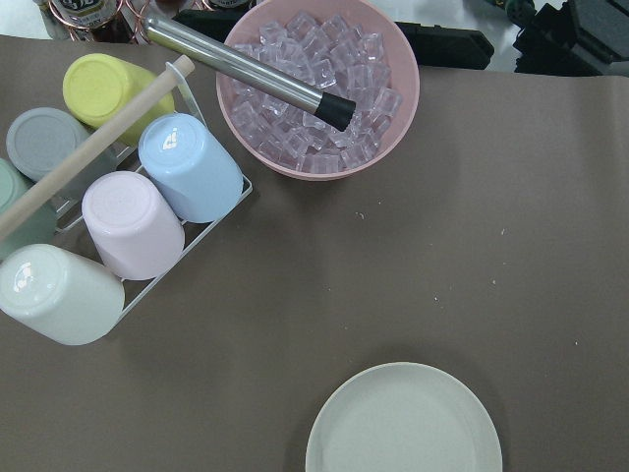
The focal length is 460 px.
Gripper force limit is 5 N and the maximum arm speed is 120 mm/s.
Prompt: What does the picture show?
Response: A brownish-grey tabletop seen from above, with a rack of colourful cups, a pink bowl of ice-like cubes and a pale round plate.

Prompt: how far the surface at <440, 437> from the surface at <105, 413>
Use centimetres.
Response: 34.8

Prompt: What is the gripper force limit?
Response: The gripper force limit is 5 N.

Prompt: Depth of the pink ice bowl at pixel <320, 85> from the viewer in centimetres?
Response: 48.3

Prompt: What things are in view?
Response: A rack of pastel cups, a pink bowl of clear cubes, a metal rod with a black tip, a pale plate and some dark equipment at the top edge.

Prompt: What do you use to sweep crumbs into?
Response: A dustpan

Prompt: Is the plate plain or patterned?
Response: Plain

